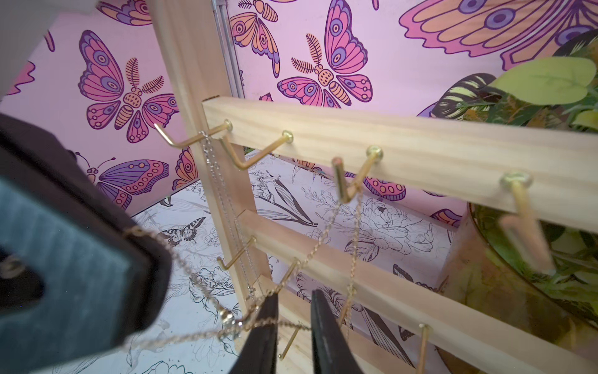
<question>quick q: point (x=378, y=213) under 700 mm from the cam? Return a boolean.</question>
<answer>true</answer>
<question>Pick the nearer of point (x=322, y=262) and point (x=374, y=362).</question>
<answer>point (x=322, y=262)</answer>
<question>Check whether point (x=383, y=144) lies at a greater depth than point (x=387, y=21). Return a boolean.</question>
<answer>false</answer>
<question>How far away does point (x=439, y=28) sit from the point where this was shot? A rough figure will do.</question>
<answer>296 mm</answer>
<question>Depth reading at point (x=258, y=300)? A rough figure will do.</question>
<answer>205 mm</answer>
